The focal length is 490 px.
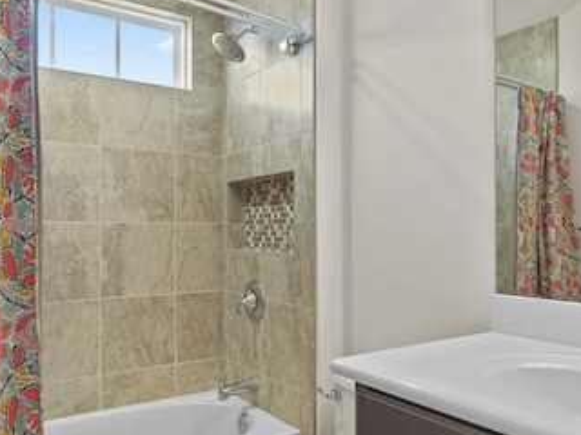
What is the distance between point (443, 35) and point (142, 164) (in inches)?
61.2

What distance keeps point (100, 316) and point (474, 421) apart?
1993 mm

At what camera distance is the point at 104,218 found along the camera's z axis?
2382 mm

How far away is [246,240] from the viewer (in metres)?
2.56

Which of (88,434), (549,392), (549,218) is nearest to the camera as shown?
(549,392)

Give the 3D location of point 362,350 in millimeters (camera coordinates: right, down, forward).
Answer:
(269, 493, 1778)

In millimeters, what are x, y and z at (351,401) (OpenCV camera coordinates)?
(226, 670, 1746)

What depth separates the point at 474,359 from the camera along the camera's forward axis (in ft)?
3.40

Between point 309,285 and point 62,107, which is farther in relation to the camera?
point 62,107

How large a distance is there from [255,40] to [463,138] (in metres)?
1.29

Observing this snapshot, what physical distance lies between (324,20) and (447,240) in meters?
1.00

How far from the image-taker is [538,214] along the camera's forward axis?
1.29 meters

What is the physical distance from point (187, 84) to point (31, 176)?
138 centimetres

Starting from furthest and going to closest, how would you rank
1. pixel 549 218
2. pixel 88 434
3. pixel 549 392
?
pixel 88 434, pixel 549 218, pixel 549 392

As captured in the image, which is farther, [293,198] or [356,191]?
[293,198]

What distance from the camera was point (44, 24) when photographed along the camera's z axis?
237 centimetres

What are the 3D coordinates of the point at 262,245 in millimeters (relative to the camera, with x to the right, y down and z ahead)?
(-127, 142, 2430)

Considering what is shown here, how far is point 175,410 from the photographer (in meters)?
2.37

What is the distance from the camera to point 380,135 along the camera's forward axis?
5.62 ft

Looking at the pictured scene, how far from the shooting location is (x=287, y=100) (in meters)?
2.10

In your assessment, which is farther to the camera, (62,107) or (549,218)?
(62,107)

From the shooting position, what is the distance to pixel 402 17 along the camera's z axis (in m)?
1.63

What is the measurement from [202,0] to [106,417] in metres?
1.80
